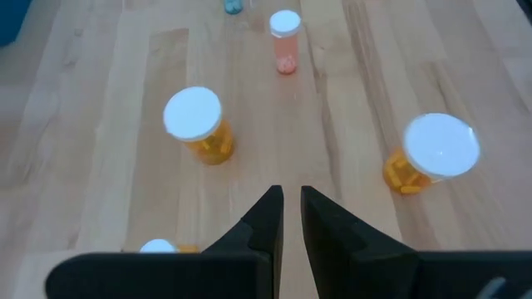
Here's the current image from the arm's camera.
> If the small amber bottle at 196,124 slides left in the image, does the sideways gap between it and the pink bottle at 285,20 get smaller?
no
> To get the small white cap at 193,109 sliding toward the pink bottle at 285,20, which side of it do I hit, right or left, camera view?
left
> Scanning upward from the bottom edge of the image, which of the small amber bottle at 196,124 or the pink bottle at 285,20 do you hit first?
the small amber bottle
